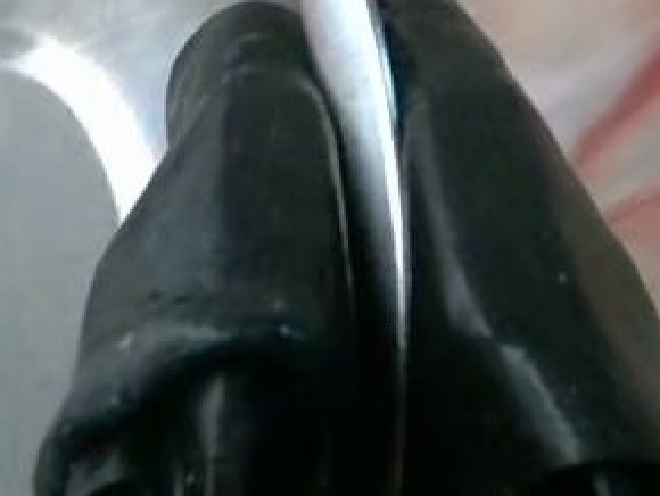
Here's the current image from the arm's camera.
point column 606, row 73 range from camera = 24 cm
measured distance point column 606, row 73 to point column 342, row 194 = 20 cm
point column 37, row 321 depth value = 13 cm
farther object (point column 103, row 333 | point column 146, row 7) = Point column 146, row 7
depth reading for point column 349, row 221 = 7 cm
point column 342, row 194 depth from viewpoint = 7 cm
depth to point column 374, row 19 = 7 cm
